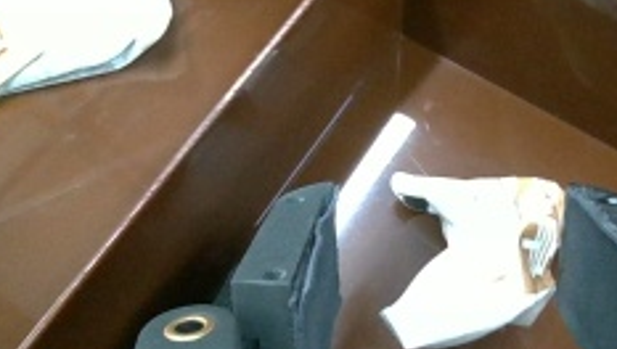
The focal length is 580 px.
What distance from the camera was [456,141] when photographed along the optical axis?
0.145 meters

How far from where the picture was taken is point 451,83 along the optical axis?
151 mm

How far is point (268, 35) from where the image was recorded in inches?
6.45

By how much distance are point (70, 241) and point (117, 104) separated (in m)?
0.038

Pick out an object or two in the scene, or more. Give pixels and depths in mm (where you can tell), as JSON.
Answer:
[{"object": "small crumpled white packet", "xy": [472, 260]}, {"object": "tagged tea bag", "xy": [35, 22], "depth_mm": 164}]

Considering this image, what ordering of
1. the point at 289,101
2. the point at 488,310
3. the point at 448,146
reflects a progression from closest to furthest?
the point at 488,310 < the point at 289,101 < the point at 448,146

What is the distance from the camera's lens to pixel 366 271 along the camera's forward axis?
0.446ft

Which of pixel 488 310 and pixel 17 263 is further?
pixel 17 263

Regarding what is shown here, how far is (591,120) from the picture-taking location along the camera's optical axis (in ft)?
0.441

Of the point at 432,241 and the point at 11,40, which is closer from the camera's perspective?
the point at 432,241

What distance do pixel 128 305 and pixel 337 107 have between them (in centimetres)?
6.8

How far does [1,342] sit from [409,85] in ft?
0.377

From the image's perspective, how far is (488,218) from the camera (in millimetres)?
100

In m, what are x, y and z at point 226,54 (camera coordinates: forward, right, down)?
(0.163, -0.021, -0.033)

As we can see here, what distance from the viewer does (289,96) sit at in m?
0.121

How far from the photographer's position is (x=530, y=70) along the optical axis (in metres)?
0.135

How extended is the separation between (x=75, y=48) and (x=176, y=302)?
77 mm

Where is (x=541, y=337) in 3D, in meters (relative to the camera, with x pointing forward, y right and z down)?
(0.125, 0.054, 0.038)
